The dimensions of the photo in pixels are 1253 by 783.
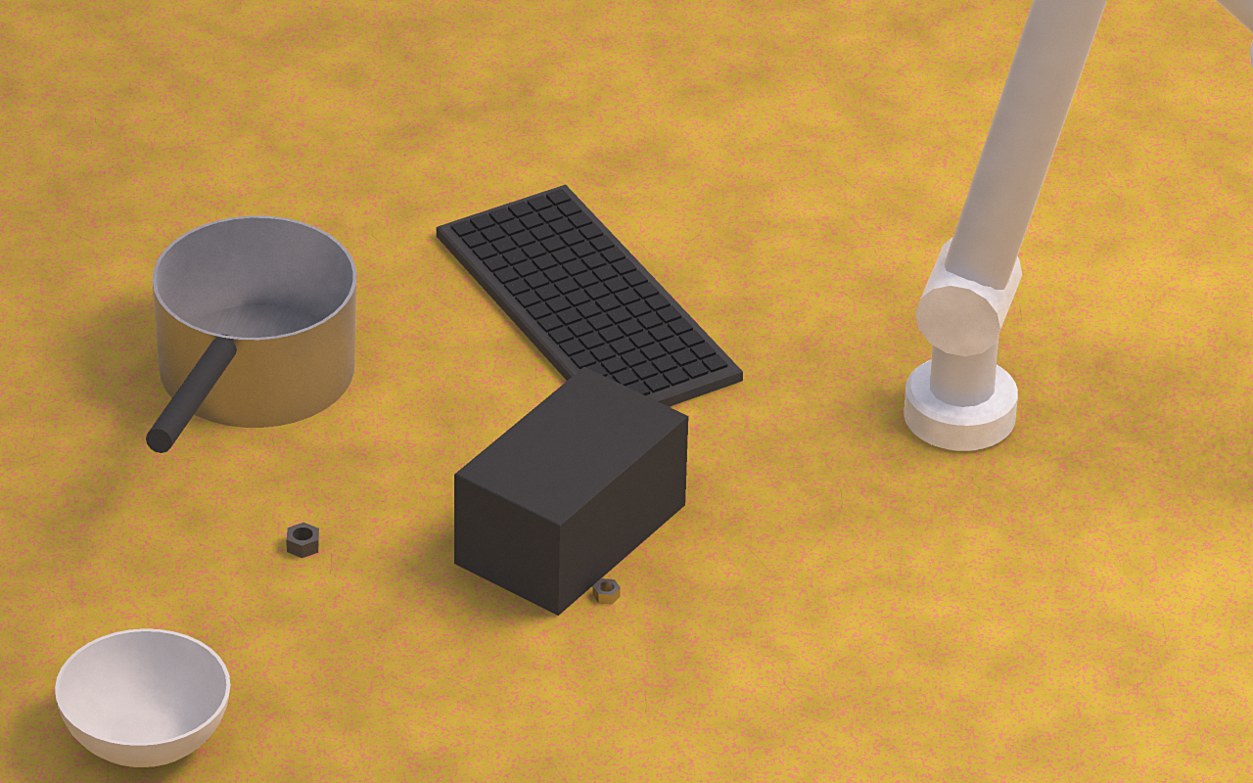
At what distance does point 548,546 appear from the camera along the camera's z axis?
430.9 cm

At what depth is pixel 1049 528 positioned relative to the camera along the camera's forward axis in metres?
4.445

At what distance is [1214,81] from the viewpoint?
494.1 centimetres

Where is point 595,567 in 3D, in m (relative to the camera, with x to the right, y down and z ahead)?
(-0.025, 0.141, 4.366)

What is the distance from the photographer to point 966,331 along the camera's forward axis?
4.445 meters

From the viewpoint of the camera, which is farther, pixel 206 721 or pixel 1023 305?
pixel 1023 305

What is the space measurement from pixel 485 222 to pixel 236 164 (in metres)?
0.245

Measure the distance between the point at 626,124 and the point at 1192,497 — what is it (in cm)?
69.0

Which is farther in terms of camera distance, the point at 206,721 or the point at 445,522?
the point at 445,522

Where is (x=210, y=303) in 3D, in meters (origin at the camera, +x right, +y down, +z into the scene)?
(-0.354, -0.075, 4.632)

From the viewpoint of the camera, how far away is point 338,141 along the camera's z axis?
484.1 centimetres

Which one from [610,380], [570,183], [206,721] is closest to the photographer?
[206,721]

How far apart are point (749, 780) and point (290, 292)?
0.694 metres

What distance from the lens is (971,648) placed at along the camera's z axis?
4327 mm

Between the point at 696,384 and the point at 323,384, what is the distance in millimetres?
313

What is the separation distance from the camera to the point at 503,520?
4.326 metres

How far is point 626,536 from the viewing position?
4.390 metres
